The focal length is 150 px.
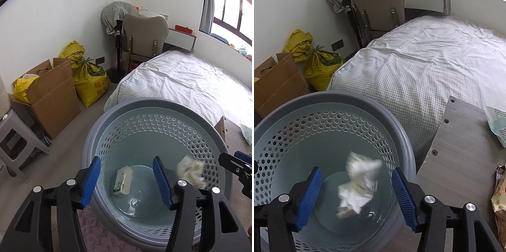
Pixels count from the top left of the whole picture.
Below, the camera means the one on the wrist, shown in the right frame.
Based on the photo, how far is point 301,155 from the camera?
28.8 centimetres

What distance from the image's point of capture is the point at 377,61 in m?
0.497

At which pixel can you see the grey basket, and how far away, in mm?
[279, 111], 215 mm

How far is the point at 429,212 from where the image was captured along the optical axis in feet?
0.228

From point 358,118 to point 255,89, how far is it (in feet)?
2.450

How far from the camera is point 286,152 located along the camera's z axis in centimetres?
25.7

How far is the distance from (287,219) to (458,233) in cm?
9.5

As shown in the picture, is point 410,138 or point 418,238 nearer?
point 418,238

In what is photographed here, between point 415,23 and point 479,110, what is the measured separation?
35.69 inches

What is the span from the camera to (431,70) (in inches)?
17.40

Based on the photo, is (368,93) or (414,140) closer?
(414,140)

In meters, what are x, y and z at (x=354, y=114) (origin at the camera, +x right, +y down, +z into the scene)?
(-0.041, -0.019, 0.243)

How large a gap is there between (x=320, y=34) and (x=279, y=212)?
1499 mm

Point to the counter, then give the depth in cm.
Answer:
(466, 159), 16.8 cm

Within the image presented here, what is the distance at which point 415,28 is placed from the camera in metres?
0.731

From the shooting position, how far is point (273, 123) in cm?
21.4

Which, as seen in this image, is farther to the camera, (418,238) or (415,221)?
(418,238)

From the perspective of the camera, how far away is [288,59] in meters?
0.715

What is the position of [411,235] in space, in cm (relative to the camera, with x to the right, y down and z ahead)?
(3.8, 11.2, 12.2)
